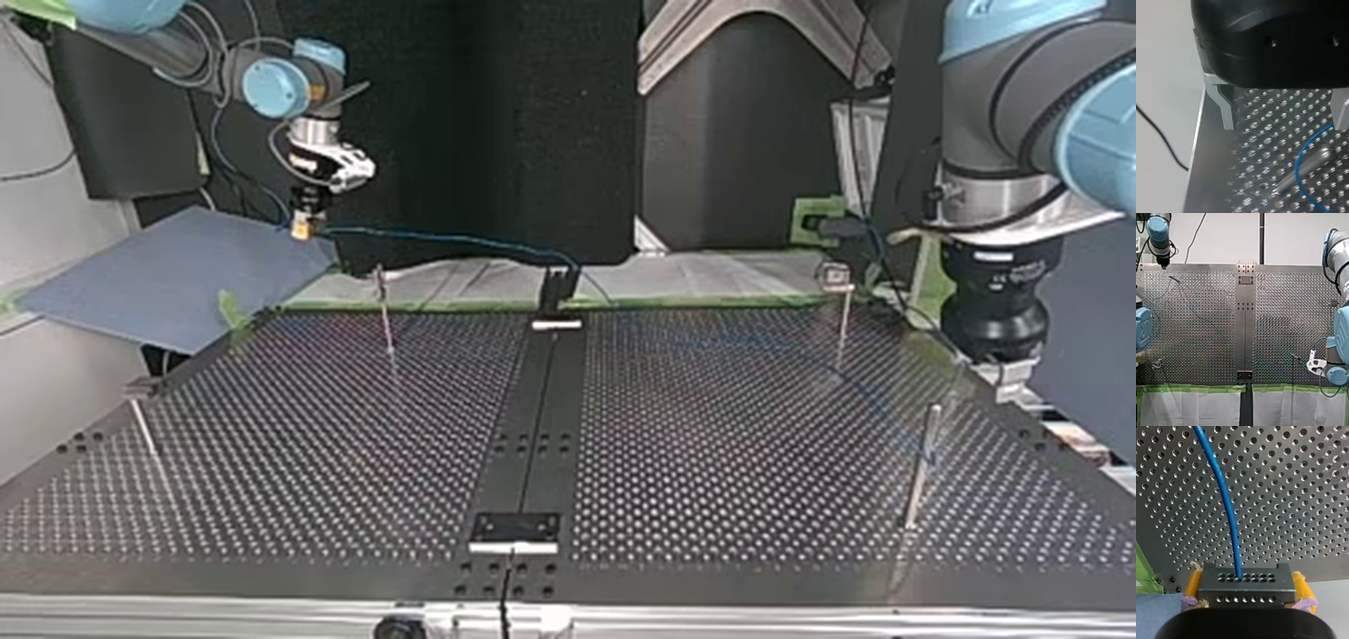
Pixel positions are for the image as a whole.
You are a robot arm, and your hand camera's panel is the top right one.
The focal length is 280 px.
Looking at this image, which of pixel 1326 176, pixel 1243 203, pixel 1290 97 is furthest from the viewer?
pixel 1290 97

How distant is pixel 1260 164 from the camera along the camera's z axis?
0.361 meters

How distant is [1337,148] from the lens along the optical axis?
38.5 centimetres

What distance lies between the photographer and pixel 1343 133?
15.57 inches

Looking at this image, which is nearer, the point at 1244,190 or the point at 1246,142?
the point at 1244,190

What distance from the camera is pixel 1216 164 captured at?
0.355 meters

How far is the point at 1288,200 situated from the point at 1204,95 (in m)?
0.177

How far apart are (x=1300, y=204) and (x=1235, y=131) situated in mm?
124

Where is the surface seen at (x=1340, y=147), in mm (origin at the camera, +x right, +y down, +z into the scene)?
(137, 58, 386)

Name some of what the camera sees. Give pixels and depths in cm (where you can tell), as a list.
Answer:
- slim metal post [1312,162]: 23.3 cm
- cable [1300,156]

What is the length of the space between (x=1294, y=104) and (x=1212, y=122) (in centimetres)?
12.1

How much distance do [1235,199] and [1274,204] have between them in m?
0.048

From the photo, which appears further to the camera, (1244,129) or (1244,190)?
(1244,129)

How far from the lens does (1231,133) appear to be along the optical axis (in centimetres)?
37.4

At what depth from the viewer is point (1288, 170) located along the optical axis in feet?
1.183

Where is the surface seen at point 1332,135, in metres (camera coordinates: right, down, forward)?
(0.128, 0.040, 0.394)

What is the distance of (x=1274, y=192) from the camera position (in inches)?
13.60

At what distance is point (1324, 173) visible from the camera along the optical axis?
367 mm
